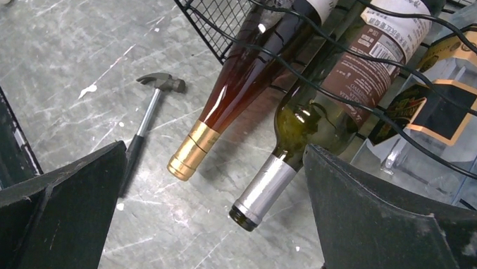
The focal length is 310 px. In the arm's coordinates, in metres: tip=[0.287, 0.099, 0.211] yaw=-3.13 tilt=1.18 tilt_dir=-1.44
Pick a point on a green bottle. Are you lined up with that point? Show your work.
Green bottle: at (317, 121)
Going straight down, the gripper lands at: (262, 176)
Error right in the picture ≈ 0.052 m
Error up in the picture ≈ 0.044 m
Picture right, in the arm's axes = (cos(yaw), sin(yaw)) = (cos(-3.13), sin(-3.13)) = (-1.000, -0.012)
Picture up, in the arm's axes = (-sin(yaw), cos(yaw)) = (0.012, -1.000)
Move = error right × picture right + error up × picture up = 0.052 × (-1.000, -0.012) + 0.044 × (0.012, -1.000) = (-0.051, -0.045) m
Target = tip + move = (0.287, 0.099) + (-0.051, -0.045) = (0.236, 0.054) m
Distance to move = √((-0.051)² + (-0.045)²) = 0.068 m
Lined up (within 0.02 m)? 0.068 ≥ 0.02, so no
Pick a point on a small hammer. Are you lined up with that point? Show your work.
Small hammer: at (165, 84)
Going straight down, the gripper lands at: (262, 176)
Error right in the picture ≈ -0.131 m
Error up in the picture ≈ 0.124 m
Picture right, in the arm's axes = (cos(yaw), sin(yaw)) = (cos(-3.13), sin(-3.13)) = (-1.000, -0.012)
Picture up, in the arm's axes = (-sin(yaw), cos(yaw)) = (0.012, -1.000)
Move = error right × picture right + error up × picture up = -0.131 × (-1.000, -0.012) + 0.124 × (0.012, -1.000) = (0.132, -0.122) m
Target = tip + move = (0.287, 0.099) + (0.132, -0.122) = (0.419, -0.023) m
Distance to move = √(0.132² + (-0.122)²) = 0.180 m
Lined up (within 0.02 m)? 0.180 ≥ 0.02, so no
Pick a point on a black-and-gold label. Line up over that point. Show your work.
Black-and-gold label: at (419, 111)
Going straight down, the gripper lands at: (262, 176)
Error right in the picture ≈ 0.129 m
Error up in the picture ≈ 0.046 m
Picture right, in the arm's axes = (cos(yaw), sin(yaw)) = (cos(-3.13), sin(-3.13)) = (-1.000, -0.012)
Picture up, in the arm's axes = (-sin(yaw), cos(yaw)) = (0.012, -1.000)
Move = error right × picture right + error up × picture up = 0.129 × (-1.000, -0.012) + 0.046 × (0.012, -1.000) = (-0.128, -0.048) m
Target = tip + move = (0.287, 0.099) + (-0.128, -0.048) = (0.159, 0.051) m
Distance to move = √((-0.128)² + (-0.048)²) = 0.137 m
Already lined up (within 0.02 m)? 0.137 ≥ 0.02, so no
